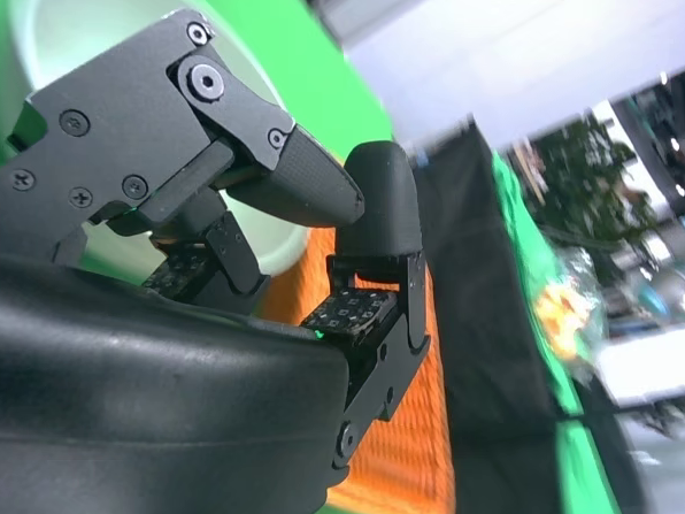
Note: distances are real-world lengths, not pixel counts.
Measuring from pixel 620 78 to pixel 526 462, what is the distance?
239.2cm

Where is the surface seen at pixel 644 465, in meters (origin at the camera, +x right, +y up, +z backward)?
(0.888, -0.613, -1.292)

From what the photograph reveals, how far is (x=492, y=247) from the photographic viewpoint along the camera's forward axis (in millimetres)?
998

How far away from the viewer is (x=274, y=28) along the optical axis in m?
0.627

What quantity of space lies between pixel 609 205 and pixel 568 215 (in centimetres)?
33.2

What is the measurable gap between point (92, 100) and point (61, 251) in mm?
29

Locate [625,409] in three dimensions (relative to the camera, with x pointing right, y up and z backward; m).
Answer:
(0.454, -0.245, -0.704)

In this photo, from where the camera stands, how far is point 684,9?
6.942 ft

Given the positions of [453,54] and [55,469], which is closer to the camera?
[55,469]

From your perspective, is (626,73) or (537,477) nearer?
(537,477)

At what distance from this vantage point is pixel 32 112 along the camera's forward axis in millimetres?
79

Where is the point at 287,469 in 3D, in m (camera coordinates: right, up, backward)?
(-0.011, -0.044, -0.092)

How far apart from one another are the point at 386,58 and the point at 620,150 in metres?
2.905

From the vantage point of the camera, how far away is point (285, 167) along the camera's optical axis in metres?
0.115

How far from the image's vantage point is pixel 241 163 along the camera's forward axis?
11.2 cm

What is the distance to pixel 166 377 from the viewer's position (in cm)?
7.0

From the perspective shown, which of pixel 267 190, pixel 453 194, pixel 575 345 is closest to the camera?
pixel 267 190

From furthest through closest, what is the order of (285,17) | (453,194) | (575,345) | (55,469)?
(453,194) → (575,345) → (285,17) → (55,469)

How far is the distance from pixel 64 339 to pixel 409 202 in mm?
127

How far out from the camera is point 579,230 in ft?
12.478

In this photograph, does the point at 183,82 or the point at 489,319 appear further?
the point at 489,319

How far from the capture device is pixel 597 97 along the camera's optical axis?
8.045 ft

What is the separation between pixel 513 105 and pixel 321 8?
115.4 centimetres
